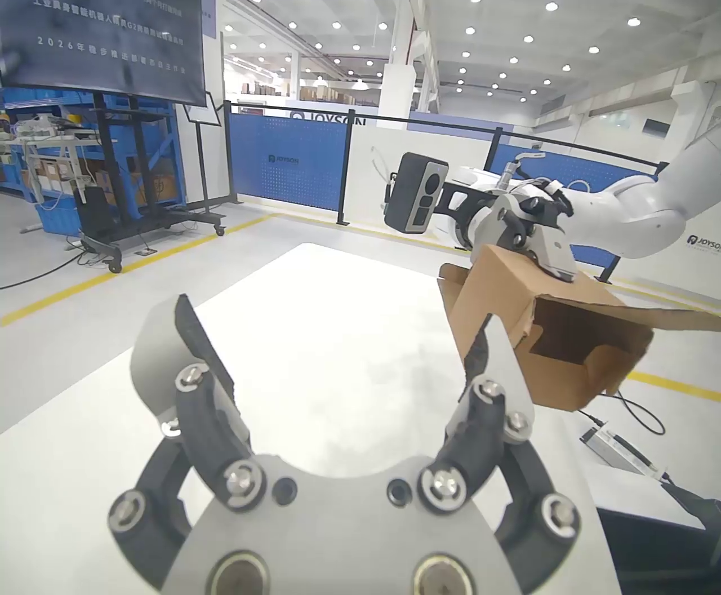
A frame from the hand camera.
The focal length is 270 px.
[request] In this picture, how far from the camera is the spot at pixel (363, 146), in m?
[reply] 2.784 meters
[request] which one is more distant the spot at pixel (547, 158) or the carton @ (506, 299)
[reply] The spot at pixel (547, 158)
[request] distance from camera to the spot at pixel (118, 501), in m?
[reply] 0.062 meters
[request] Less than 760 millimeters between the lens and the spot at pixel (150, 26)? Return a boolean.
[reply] False
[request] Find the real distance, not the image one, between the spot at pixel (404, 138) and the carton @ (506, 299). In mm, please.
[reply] 2997 millimeters
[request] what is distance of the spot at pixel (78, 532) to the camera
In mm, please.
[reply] 184 millimeters
